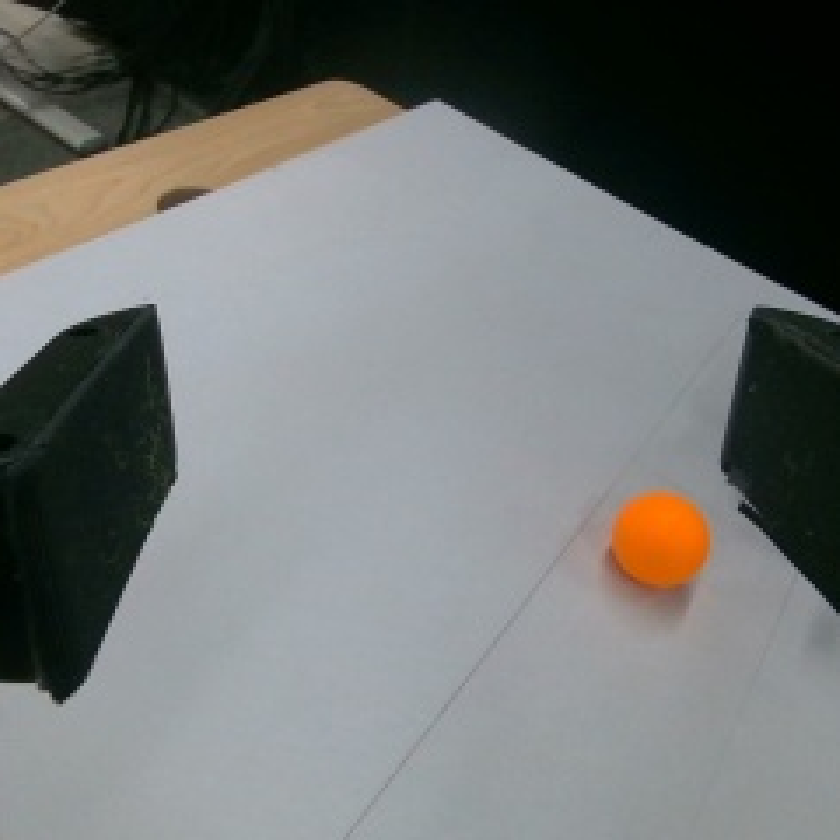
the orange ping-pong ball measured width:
0.04 m
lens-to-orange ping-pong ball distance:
0.31 m
